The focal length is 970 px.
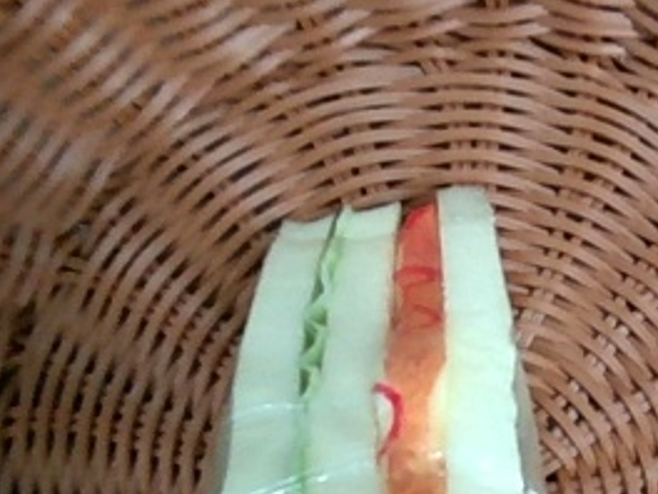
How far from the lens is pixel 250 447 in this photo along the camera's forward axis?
0.163 metres

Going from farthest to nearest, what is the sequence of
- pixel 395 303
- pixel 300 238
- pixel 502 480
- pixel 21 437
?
pixel 21 437 → pixel 300 238 → pixel 395 303 → pixel 502 480

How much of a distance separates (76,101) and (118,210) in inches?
1.05

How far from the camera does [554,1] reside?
0.222m

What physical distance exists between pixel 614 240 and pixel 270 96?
0.086 metres

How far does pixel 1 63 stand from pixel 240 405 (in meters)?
0.085

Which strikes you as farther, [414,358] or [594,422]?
[594,422]

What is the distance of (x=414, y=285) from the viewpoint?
18.2cm

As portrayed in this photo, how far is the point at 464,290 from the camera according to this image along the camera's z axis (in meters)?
0.181

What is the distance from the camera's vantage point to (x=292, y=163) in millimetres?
231

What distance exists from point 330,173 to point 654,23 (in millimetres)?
80

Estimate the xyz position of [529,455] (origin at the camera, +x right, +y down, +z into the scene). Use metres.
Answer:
(0.034, 0.035, 0.161)

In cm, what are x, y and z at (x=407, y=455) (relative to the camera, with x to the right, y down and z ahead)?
(1.2, 3.3, 15.2)

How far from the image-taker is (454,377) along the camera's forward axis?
164mm

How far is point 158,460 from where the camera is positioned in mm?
226

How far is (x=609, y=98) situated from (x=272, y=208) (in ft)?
0.270

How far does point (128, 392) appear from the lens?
22.9 centimetres

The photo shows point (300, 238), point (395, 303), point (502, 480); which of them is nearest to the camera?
point (502, 480)

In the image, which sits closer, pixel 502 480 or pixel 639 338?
pixel 502 480

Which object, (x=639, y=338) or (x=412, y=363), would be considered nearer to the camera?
(x=412, y=363)

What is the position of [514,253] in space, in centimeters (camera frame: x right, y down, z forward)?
(4.3, 0.1, 22.2)

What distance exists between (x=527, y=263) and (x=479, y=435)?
0.249ft

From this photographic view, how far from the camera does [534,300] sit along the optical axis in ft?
0.720
